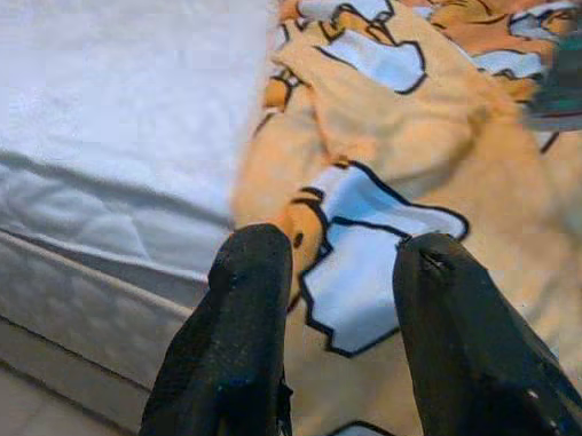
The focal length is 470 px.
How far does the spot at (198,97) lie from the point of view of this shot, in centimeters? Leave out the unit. 57
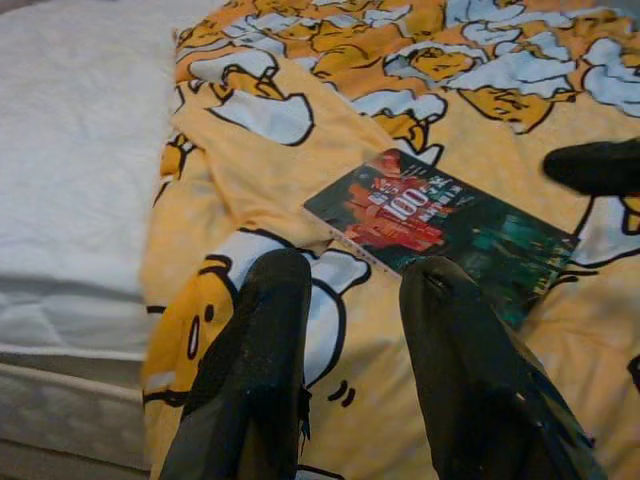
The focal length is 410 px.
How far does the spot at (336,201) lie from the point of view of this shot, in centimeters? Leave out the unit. 37
